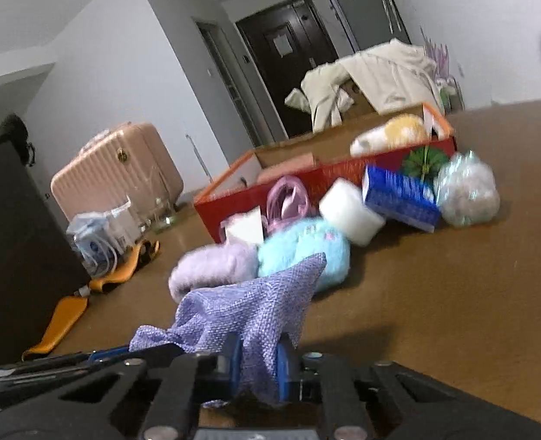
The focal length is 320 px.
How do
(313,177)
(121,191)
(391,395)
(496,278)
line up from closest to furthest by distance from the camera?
(391,395), (496,278), (313,177), (121,191)

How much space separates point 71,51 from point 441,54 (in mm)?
3430

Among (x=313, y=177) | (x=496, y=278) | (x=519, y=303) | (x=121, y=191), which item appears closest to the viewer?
(x=519, y=303)

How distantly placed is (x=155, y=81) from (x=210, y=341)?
3.092 meters

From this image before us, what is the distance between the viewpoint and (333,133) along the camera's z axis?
1.748 feet

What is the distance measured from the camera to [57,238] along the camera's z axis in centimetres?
47.6

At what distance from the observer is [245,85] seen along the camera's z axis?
408.3 cm

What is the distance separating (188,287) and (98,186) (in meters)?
0.524

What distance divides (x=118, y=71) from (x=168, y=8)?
32.01 inches

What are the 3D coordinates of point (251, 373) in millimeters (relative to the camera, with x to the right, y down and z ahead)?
(-8, 62, 121)

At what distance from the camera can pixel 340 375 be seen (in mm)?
81

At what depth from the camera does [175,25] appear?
2.698 metres

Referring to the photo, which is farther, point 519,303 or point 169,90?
point 169,90

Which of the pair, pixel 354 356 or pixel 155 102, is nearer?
pixel 354 356

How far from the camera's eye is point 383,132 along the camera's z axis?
456 mm

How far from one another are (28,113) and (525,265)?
14.957 feet

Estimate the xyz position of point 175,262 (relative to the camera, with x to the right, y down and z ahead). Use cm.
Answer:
(-13.9, 6.0, 45.7)

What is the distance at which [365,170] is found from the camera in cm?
30.4

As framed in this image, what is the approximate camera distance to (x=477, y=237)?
0.782ft

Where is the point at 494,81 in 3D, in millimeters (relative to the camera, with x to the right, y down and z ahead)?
(1007, -669, 1102)

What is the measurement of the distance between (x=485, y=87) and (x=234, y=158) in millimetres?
2382

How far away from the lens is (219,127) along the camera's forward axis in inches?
119.13

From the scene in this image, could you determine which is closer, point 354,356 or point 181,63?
point 354,356
